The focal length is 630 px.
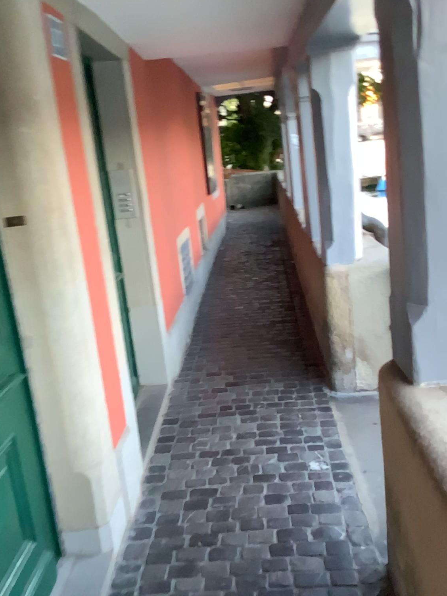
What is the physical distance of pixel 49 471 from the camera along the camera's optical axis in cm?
223

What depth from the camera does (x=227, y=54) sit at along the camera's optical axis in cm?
401

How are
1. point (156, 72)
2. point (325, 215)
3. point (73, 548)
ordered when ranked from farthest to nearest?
1. point (156, 72)
2. point (325, 215)
3. point (73, 548)

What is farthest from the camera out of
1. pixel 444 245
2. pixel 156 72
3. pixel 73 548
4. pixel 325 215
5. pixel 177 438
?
pixel 156 72

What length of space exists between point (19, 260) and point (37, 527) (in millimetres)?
892

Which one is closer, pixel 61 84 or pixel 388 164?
pixel 388 164

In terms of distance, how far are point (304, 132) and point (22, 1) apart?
1850 mm

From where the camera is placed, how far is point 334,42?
122 inches

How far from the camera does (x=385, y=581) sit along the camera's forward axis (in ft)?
6.76

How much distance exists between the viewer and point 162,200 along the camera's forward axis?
421 cm

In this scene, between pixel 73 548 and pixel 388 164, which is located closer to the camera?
pixel 388 164

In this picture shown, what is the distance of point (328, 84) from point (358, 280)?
1.08 m

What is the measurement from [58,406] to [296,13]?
2113mm

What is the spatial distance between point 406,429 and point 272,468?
1378mm

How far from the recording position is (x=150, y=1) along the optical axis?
262cm

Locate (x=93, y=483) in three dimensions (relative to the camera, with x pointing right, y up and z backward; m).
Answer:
(-0.47, -0.67, -2.27)

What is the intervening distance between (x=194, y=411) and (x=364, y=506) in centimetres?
131

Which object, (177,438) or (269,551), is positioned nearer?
(269,551)

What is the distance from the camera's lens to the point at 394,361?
70.8 inches

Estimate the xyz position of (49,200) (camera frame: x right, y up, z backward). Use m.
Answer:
(-0.57, 0.32, -2.06)

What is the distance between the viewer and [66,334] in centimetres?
218

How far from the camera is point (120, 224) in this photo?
352 centimetres

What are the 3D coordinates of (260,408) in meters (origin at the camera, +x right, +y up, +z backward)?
(0.21, -0.63, -3.55)
